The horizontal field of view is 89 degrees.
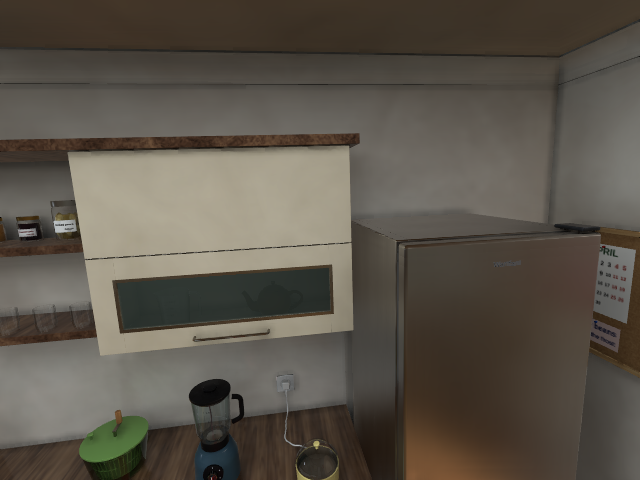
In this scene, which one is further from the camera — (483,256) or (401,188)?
(401,188)

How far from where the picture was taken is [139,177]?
105.9 cm

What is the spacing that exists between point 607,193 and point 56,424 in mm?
2590

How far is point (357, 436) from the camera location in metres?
1.592

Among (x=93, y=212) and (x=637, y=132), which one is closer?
(x=93, y=212)

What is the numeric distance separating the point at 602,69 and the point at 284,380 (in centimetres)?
193.2

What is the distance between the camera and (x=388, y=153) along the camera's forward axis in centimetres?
149.5

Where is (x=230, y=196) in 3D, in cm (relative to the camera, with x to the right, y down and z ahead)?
(-30.2, -14.7, 110.8)

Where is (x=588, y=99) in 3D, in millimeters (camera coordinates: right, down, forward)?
(1161, -607, 1418)

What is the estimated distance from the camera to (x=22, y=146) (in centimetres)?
98.1

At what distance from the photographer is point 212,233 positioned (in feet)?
3.672

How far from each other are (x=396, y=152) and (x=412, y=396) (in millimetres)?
1020

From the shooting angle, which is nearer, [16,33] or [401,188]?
[16,33]

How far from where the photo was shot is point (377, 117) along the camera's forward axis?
1.462 metres

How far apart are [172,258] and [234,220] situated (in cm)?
24.5

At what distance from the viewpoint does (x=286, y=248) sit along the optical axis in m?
1.164

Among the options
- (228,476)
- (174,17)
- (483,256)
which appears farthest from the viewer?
(228,476)

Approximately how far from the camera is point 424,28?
3.714 feet

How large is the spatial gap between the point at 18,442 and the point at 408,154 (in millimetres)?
2179

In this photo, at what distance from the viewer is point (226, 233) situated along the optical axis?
1126 millimetres

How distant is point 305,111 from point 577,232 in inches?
42.33

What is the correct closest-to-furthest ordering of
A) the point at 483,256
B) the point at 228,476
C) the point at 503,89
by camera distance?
the point at 483,256
the point at 228,476
the point at 503,89

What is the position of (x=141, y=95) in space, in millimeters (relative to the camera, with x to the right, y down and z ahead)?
(-716, -580, 1316)
